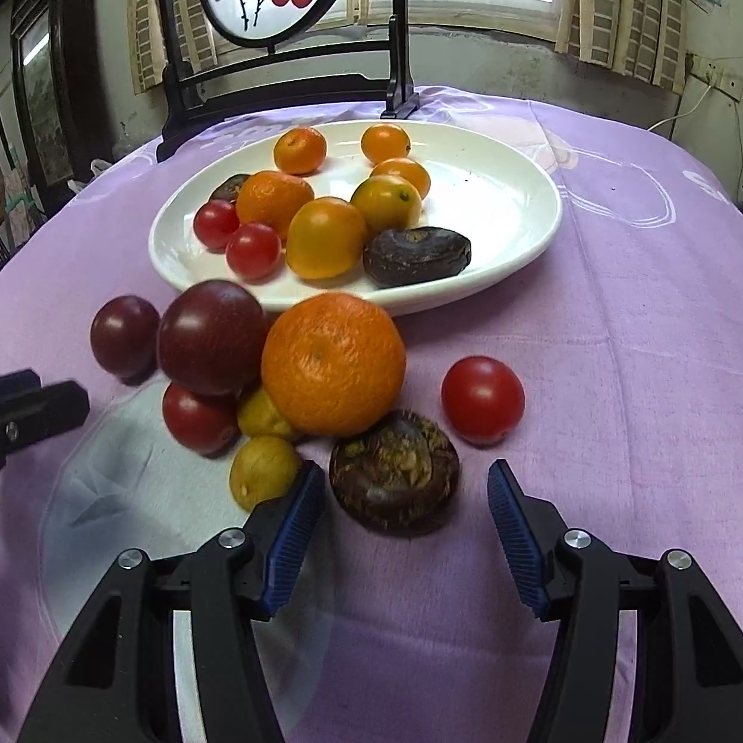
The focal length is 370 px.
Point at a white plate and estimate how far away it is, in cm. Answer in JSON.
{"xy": [500, 208], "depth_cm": 21.6}
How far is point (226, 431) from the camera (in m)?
0.122
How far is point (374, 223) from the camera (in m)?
0.166
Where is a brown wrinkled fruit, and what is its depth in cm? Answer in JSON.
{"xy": [394, 471], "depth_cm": 10.4}
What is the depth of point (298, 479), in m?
0.104
